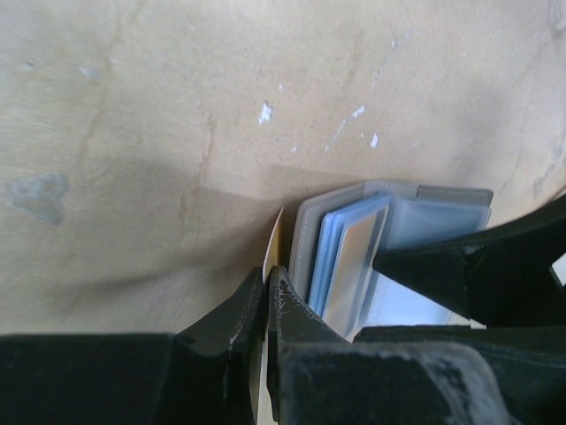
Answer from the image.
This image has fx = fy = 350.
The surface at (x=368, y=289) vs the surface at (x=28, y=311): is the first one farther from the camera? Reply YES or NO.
YES.
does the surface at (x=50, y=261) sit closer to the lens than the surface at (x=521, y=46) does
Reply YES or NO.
YES.
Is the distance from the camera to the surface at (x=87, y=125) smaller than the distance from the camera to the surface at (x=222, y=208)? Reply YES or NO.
YES.
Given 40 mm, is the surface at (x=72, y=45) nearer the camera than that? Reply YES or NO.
NO.
